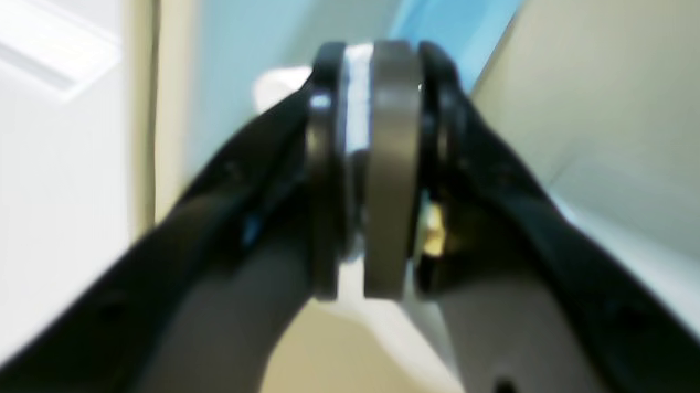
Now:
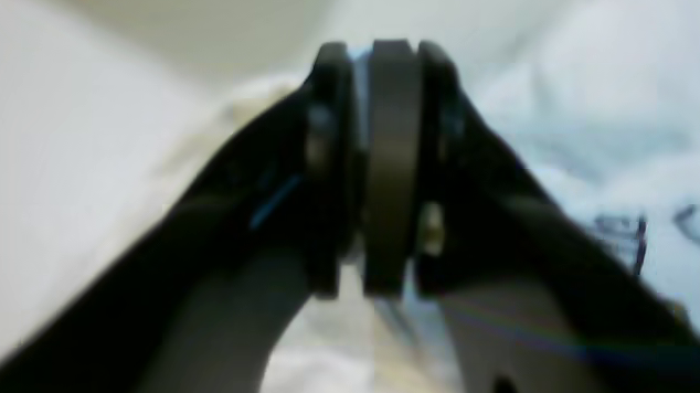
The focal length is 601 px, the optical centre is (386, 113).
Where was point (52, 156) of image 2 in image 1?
out of view
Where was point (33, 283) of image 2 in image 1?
out of view
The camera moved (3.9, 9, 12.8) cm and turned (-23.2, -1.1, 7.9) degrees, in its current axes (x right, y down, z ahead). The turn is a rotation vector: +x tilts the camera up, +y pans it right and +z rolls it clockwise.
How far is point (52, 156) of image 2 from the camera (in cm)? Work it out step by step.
Same point in image 1: out of view, so can't triangulate
Estimated depth ≈ 28.6 cm
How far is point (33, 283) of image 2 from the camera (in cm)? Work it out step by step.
Same point in image 1: out of view, so can't triangulate
Estimated depth ≈ 26.3 cm
